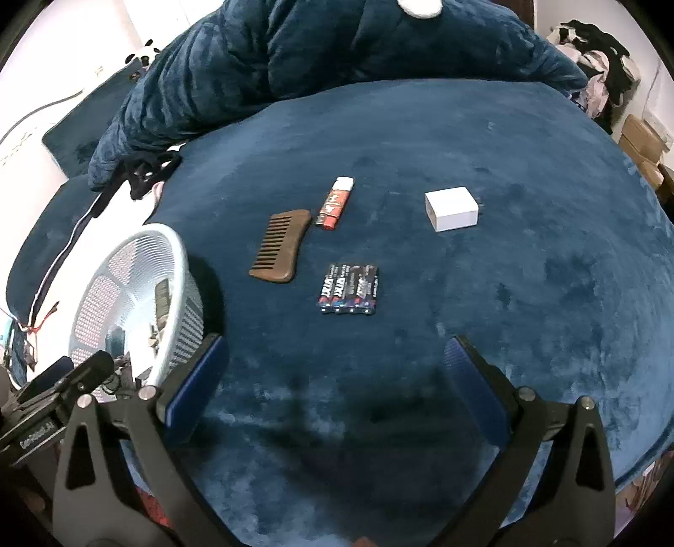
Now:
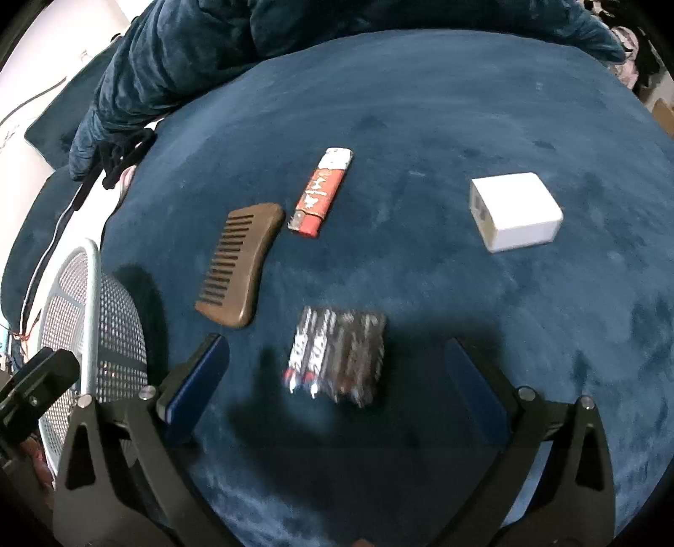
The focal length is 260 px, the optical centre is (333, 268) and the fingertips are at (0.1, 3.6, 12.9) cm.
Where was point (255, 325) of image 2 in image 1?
[296, 280]
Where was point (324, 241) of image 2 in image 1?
[339, 231]
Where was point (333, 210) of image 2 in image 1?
[344, 214]
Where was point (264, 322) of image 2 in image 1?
[302, 278]
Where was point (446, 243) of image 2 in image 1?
[411, 229]
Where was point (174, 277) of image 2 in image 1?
[227, 258]
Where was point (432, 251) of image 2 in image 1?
[402, 233]
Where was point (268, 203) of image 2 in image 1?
[300, 210]
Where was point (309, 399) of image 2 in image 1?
[334, 314]
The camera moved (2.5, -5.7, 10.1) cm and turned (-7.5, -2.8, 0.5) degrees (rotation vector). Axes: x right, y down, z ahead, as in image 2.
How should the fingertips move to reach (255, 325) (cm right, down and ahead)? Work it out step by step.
In image 1: (296, 280)
Lens distortion: small
Without the rotation = (296, 280) rotated by (7.5, 2.8, -0.5) degrees = (309, 246)
Parallax in y = 246 - 325 = -79 px
Pixels from centre = 246 - 268 = -22 px
Depth = (focal length * move down - pixels from centre * move ahead) / parallax = (260 * (-5.7) - (-22) * 10.1) / (-79) = (-1482 - (-222.2)) / (-79) = -1259.8 / (-79) = 15.9 cm
Right of the camera: about -5.0 cm
Down from the camera: about 3.7 cm
From the fingertips = (right, down, depth) - fingertips = (-5.0, 3.7, 15.9) - (0.1, 3.6, 12.9) = (-5.1, 0.1, 3.0) cm
Is that point where the fingertips would close? no
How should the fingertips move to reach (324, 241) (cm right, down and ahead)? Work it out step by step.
In image 1: (339, 231)
Lens distortion: small
Without the rotation = (339, 231) rotated by (7.5, 2.8, -0.5) degrees = (352, 195)
Parallax in y = 195 - 241 = -46 px
Pixels from centre = 195 - 268 = -73 px
Depth = (focal length * move down - pixels from centre * move ahead) / parallax = (260 * (-5.7) - (-73) * 10.1) / (-46) = (-1482 - (-737.3)) / (-46) = -744.7 / (-46) = 16.2 cm
Right of the camera = (x - centre x) * depth / focal length = (324 - 333) * 16.2 / 260 = -0.6 cm
Down from the camera = (y - centre y) * depth / focal length = (241 - 268) * 16.2 / 260 = -1.7 cm
From the fingertips = (right, down, depth) - fingertips = (-0.6, -1.7, 16.2) - (0.1, 3.6, 12.9) = (-0.7, -5.3, 3.3) cm
Is that point where the fingertips would close? no
